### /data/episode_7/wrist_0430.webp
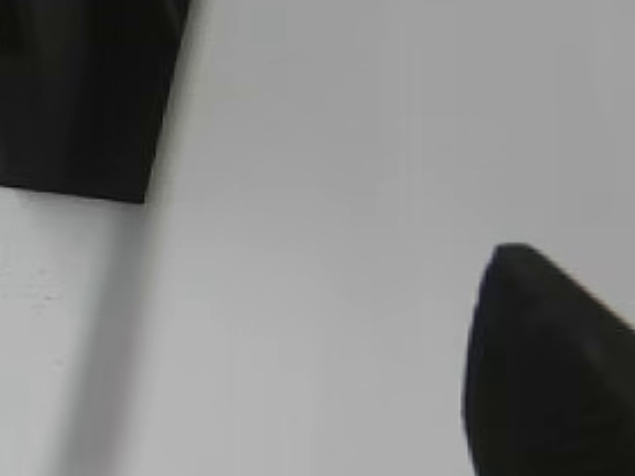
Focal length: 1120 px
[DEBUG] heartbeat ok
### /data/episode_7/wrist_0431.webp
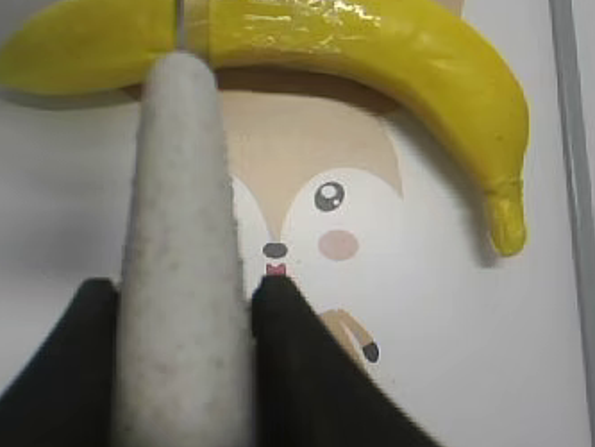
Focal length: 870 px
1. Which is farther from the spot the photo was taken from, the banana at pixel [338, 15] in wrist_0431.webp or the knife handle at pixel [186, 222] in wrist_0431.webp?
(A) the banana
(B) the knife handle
A
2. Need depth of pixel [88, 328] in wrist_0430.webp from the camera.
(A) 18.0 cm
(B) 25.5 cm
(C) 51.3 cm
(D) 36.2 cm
D
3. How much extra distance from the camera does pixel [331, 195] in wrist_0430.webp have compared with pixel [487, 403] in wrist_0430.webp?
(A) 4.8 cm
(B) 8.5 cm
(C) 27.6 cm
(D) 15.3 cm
C
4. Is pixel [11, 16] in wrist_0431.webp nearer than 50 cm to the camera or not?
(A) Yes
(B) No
A
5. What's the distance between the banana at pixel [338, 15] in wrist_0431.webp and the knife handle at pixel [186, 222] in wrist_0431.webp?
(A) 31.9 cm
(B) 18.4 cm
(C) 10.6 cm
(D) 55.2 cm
B
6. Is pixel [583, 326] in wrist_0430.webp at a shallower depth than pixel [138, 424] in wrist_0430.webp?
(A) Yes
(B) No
A
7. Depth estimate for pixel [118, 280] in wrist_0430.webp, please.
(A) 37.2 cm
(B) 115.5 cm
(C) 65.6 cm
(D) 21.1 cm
A
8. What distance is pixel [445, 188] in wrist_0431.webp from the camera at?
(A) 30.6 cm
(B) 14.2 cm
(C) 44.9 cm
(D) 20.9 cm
A
